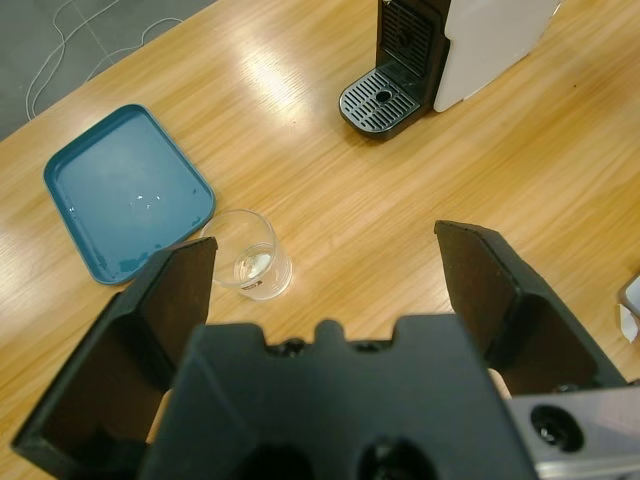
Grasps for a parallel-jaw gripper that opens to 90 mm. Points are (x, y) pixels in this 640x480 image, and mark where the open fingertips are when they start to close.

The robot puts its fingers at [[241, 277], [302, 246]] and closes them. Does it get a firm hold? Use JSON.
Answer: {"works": false, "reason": "slips"}

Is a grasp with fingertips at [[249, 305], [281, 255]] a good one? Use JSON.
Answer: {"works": false, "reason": "slips"}

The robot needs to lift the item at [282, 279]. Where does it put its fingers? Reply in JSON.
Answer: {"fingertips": [[250, 256], [292, 289]]}

